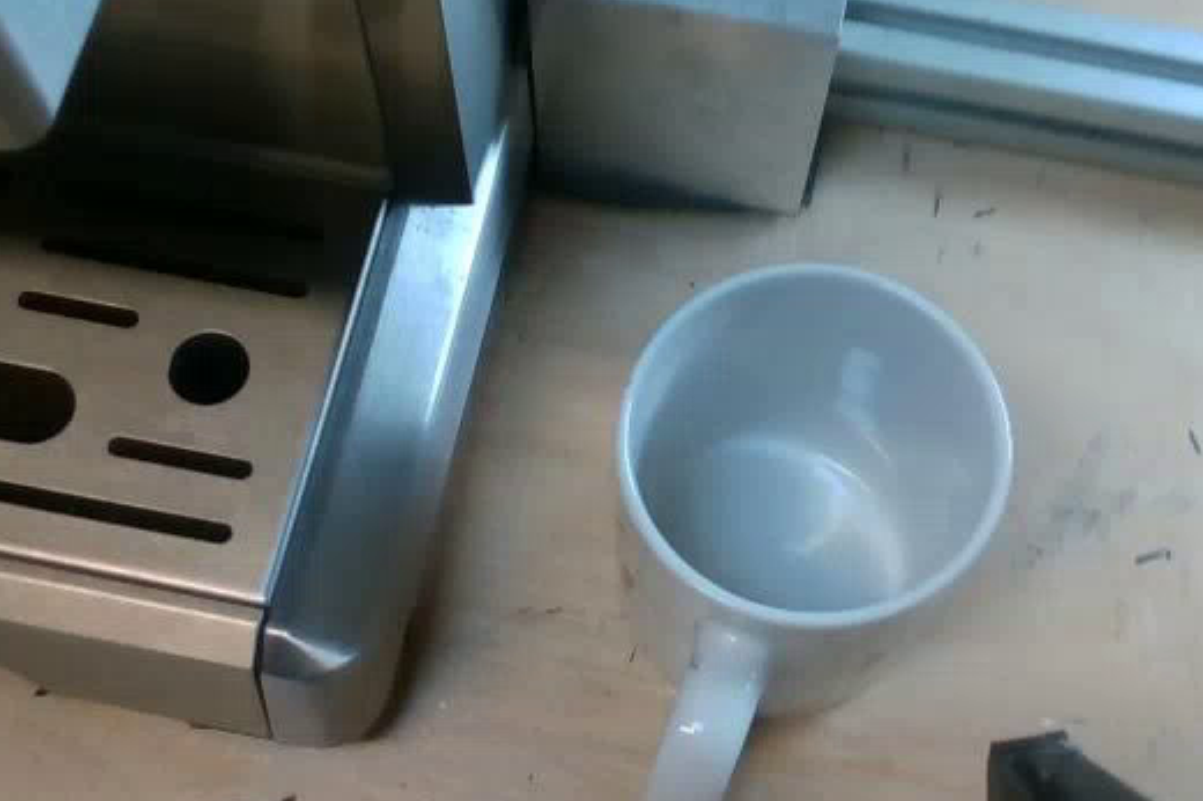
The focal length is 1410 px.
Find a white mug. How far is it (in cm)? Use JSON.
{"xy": [815, 475], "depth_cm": 37.4}
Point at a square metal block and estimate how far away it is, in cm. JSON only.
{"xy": [688, 79], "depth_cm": 36.1}
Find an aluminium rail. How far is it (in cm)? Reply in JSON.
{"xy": [1093, 70], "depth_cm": 39.3}
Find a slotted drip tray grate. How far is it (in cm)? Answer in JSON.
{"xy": [52, 403], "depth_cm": 33.8}
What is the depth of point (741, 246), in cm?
41.0
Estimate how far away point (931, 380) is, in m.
0.309
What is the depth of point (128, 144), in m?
0.351
